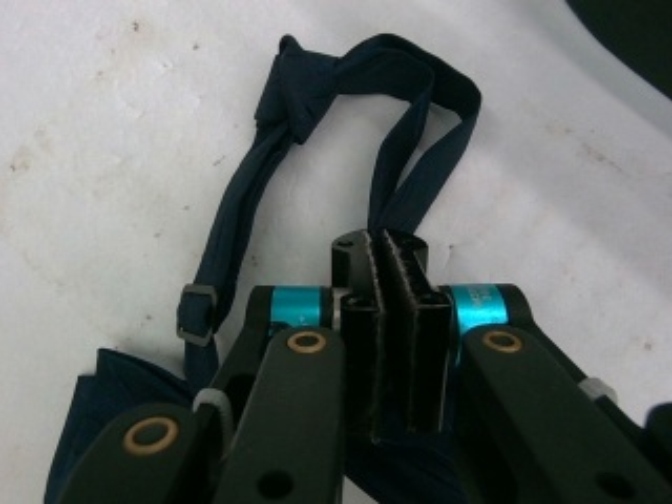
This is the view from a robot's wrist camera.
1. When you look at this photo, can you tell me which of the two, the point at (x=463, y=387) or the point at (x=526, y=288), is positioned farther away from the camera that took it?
The point at (x=526, y=288)
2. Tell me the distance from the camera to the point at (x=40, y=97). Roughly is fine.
135 mm
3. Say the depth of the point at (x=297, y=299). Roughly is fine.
84 mm
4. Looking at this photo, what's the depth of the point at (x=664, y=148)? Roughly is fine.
113 mm
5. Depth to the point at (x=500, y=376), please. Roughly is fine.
62 mm
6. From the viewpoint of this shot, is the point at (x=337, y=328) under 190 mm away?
Yes
